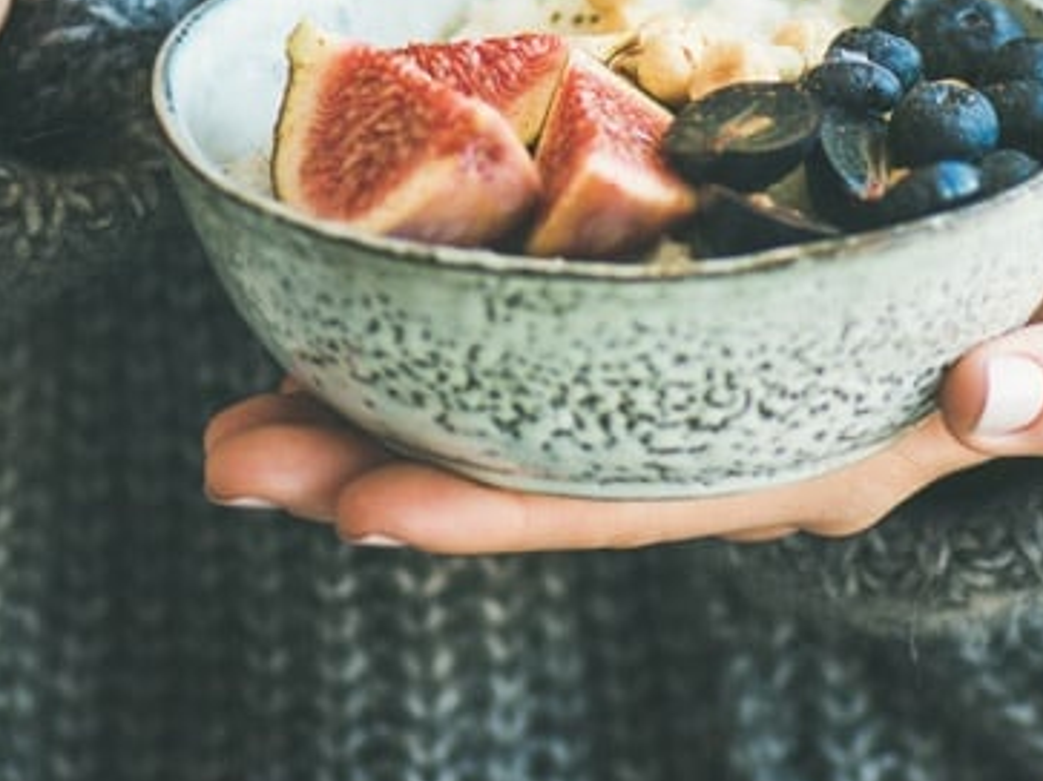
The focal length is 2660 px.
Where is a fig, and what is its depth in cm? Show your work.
Position in the image: (395, 147)
Edges: (285, 93), (530, 213)
Apparent size = sqrt((530 - 285)^2 + (213 - 93)^2) = 273 px
True size: about 4.1 cm
Depth = focal length * true size / apparent size = 2660 * 4.1 / 273 = 39.9 cm
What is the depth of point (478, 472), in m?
0.405
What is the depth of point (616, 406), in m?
0.380
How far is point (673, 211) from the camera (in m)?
0.395
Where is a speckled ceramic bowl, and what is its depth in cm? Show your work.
Position in the image: (584, 320)
Edges: (179, 173), (1041, 294)
Apparent size = sqrt((1041 - 179)^2 + (294 - 173)^2) = 870 px
True size: about 12.6 cm
Depth = focal length * true size / apparent size = 2660 * 12.6 / 870 = 38.5 cm
